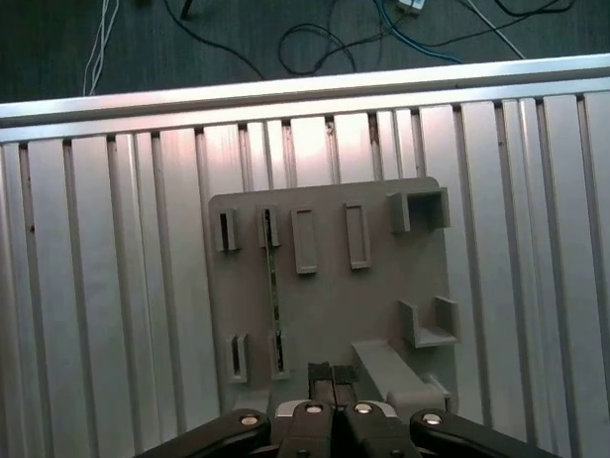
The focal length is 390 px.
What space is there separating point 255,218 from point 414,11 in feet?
3.785

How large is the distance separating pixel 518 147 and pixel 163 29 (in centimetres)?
117.7

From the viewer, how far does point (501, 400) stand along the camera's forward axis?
0.355 m

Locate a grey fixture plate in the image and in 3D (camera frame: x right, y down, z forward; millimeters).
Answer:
[376,295], at (64, 59, 348)

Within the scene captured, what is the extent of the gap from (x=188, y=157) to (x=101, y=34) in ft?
3.686

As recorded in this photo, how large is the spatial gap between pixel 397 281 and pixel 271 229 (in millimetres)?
121

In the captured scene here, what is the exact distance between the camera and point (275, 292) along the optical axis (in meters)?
0.345

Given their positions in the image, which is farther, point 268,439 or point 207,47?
point 207,47

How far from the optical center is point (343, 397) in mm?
130

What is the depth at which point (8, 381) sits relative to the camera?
343 millimetres

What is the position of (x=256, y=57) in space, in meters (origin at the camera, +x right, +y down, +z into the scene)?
(-0.147, -0.523, 1.200)

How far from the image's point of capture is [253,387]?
0.345m

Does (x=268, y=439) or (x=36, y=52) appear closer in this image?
(x=268, y=439)

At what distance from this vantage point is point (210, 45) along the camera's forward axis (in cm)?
119.9

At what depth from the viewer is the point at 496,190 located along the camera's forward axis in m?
0.362

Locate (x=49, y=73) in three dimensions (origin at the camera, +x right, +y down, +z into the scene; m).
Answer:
(-0.783, -0.474, 1.189)

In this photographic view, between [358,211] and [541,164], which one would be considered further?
[541,164]

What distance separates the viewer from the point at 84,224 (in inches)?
13.80
